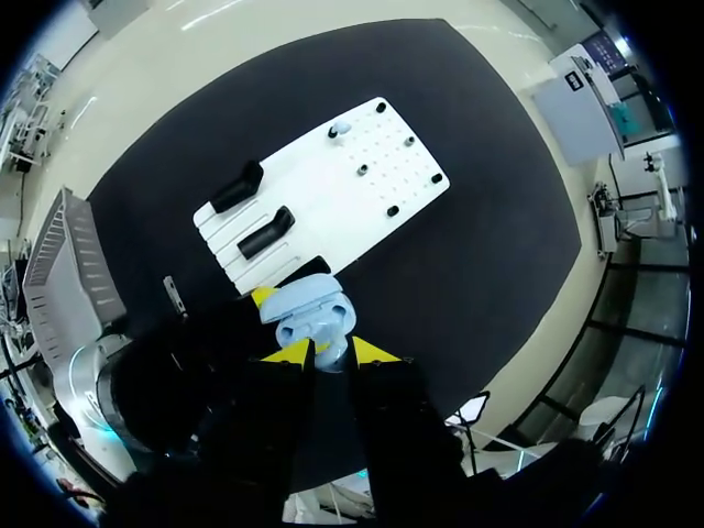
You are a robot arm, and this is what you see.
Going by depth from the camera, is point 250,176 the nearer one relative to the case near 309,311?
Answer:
no
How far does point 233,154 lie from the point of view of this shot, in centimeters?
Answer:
Looks like 24.9 centimeters.
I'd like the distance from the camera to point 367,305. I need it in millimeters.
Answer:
269 millimeters, roughly.
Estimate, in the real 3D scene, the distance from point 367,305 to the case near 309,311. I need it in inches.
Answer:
Best guess: 6.1 inches.
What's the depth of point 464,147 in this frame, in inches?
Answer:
It's roughly 11.4 inches from the lens.
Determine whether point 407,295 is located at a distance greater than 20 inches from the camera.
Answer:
no
